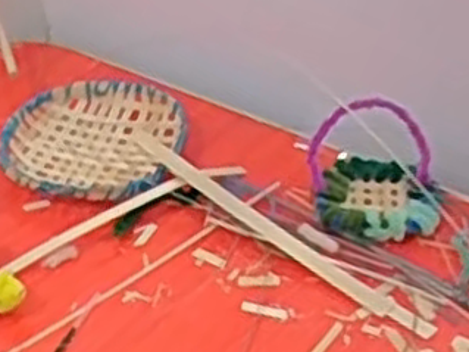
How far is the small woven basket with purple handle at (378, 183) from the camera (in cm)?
52.4
